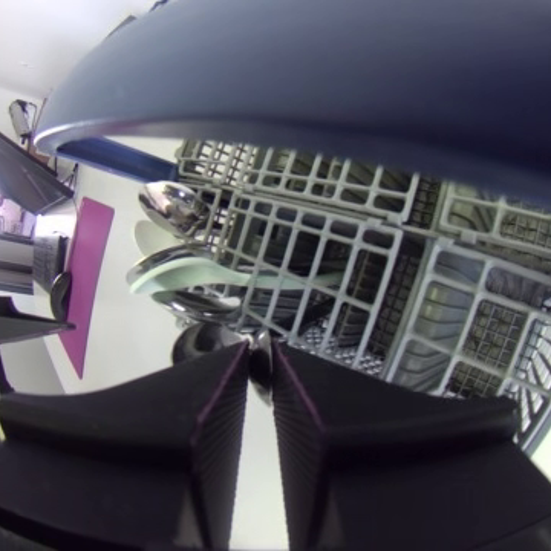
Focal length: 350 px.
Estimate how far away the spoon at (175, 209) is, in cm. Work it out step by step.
True size: about 3.2 cm
Edge pixels: (150, 184), (196, 230)
Size in pixels = sqrt((196 - 150)^2 + (230 - 184)^2) = 65 px
Depth = focal length * true size / size in pixels = 350 * 3.2 / 65 = 17.2 cm
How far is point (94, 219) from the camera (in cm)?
65.5
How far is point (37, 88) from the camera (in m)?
1.613
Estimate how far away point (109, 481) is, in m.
0.034
